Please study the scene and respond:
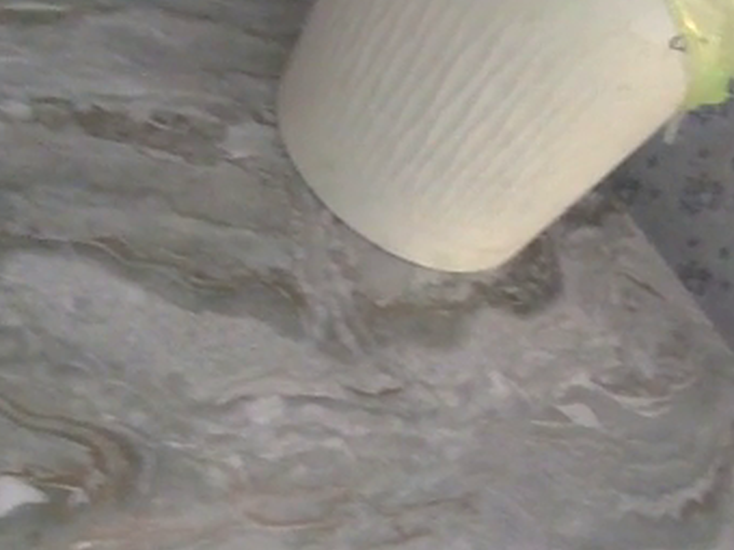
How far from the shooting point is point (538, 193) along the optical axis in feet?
1.751

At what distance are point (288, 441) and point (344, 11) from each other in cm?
25.4

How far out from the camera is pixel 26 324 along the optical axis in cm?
42.6

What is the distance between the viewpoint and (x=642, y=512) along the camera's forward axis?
54.9 cm

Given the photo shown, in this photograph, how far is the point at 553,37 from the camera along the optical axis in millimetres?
434

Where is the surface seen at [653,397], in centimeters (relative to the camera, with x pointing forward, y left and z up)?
(62.7, -21.9, -9.4)

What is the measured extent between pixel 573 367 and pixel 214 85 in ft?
1.052

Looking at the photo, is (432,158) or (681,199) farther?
(681,199)

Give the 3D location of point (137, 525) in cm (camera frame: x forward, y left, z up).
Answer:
(39.1, 10.4, -11.4)

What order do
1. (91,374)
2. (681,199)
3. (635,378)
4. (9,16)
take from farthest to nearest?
(681,199)
(635,378)
(9,16)
(91,374)

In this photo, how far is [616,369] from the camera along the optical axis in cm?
62.5

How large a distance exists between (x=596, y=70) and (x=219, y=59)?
0.288m

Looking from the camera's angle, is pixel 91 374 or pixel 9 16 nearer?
pixel 91 374

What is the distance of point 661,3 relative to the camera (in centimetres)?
40.9

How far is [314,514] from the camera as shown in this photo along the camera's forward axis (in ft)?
1.427

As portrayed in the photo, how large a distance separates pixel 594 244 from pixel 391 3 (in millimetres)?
324

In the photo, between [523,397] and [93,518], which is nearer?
[93,518]

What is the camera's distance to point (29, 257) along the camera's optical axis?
45.0cm

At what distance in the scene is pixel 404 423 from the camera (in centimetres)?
49.9

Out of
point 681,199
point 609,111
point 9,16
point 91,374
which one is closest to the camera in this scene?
point 91,374

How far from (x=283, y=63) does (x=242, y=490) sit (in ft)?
1.150

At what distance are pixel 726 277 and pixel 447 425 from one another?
42.3 cm

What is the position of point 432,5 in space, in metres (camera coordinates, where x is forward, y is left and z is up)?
(0.457, -0.036, 0.144)
